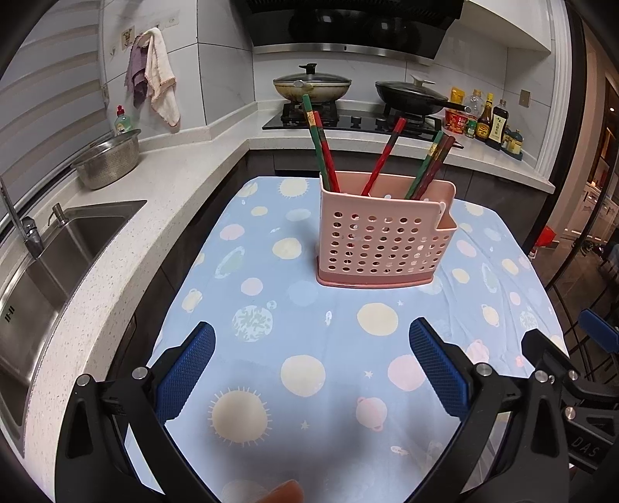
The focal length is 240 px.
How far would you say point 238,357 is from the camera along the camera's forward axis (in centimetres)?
24.8

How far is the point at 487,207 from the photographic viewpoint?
0.759m

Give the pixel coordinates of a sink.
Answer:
[57,247]

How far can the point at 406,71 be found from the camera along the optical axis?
886 millimetres

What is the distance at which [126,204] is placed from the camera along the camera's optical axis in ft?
1.313

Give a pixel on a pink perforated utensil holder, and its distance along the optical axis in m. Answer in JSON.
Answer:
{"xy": [380, 240], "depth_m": 0.274}

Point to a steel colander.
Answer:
(108,159)

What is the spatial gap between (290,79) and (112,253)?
836 mm

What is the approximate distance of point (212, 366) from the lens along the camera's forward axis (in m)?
0.237

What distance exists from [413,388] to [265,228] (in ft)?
1.126

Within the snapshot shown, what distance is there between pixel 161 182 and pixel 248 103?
771 millimetres

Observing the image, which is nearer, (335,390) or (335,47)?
(335,390)

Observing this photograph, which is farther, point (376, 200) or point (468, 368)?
point (376, 200)

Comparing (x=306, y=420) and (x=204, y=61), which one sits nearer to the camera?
(x=306, y=420)

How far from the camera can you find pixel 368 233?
0.267 meters

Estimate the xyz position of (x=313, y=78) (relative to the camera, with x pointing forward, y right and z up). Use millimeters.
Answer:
(721, 11, 647)

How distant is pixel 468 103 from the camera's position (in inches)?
34.57

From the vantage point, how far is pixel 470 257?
373 millimetres

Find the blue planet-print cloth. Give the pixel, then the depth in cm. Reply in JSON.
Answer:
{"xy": [309, 341], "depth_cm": 26.9}

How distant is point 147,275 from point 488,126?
55.30 inches

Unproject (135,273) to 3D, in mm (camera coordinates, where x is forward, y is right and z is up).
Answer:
(265, -243, -31)
